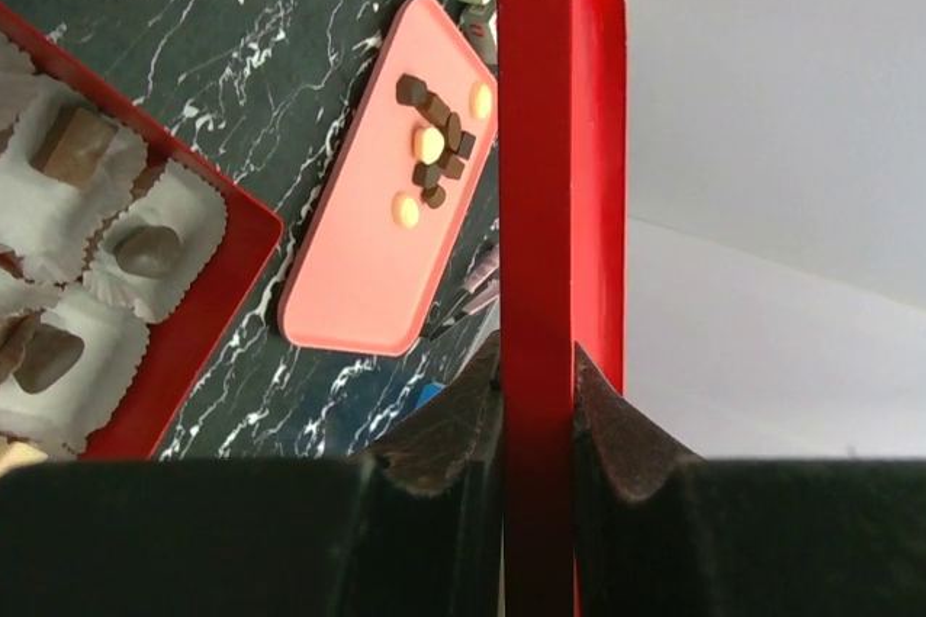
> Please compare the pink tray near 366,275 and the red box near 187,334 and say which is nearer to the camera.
The red box.
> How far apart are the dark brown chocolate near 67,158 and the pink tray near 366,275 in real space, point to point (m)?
0.295 metres.
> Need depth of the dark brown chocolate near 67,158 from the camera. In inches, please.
11.6 inches.
